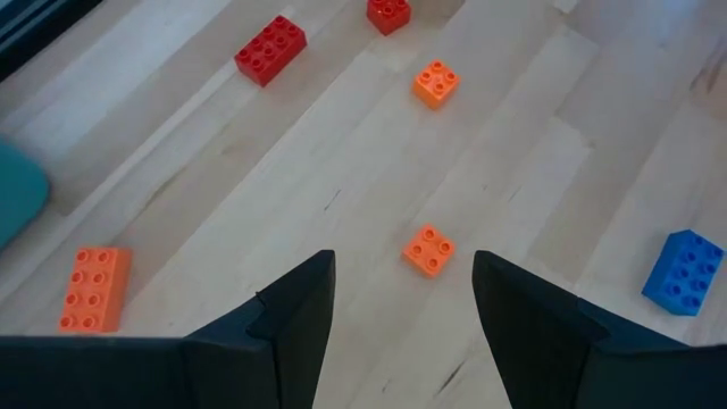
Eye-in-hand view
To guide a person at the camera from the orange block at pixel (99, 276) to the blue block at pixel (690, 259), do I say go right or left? right
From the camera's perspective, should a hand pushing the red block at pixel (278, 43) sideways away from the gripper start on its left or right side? right
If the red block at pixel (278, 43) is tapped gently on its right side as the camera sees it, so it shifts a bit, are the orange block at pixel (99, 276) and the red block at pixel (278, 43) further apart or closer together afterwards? closer together
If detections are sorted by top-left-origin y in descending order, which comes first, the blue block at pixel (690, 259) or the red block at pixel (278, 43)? the blue block
